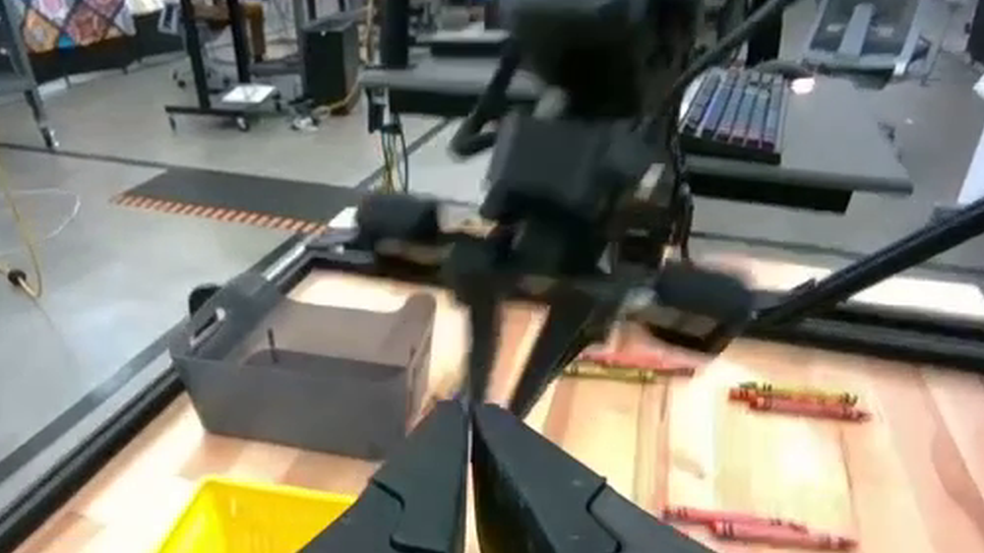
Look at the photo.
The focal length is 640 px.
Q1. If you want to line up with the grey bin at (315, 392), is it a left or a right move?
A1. Left

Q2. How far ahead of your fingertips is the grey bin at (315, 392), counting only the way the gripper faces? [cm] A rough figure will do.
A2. 33 centimeters

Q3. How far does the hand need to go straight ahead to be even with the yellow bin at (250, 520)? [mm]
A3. 247 millimeters

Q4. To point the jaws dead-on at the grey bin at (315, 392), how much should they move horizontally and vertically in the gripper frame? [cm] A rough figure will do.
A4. 8 centimeters to the left / 16 centimeters down

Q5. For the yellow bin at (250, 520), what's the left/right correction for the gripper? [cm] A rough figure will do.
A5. 12 centimeters to the left

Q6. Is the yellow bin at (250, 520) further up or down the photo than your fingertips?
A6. Down

